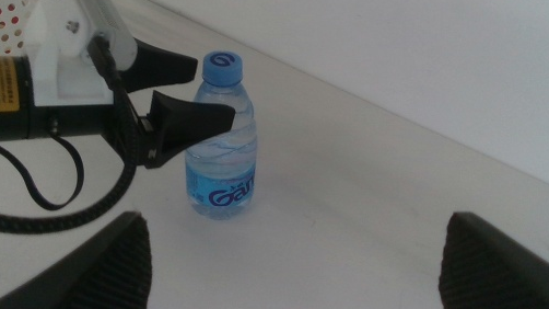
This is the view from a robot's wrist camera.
Query: how far left-right is the bottle at [221, 150] relative to the hand
I need it in cm. No need to be exact. Use a full sentence.
Result: The side-to-side move that centers the gripper on the bottle at [221, 150] is 5 centimeters to the left.
Query: How much reach is still needed along the approach axis to get level with the bottle at [221, 150], in cm? No need to be exact. Use a full sentence.
Result: Along the tool axis, the bottle at [221, 150] sits beyond the tool tip by 28 centimeters.
